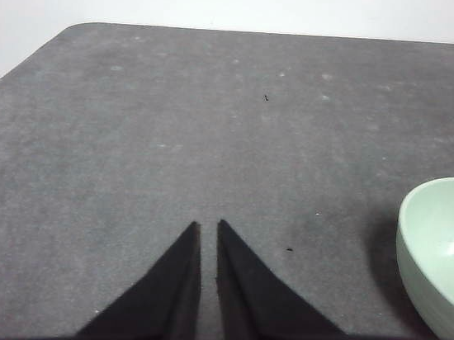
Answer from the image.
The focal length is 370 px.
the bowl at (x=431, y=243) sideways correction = 14.7 cm right
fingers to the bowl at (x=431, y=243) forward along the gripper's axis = 10.7 cm
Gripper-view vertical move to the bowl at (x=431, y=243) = down
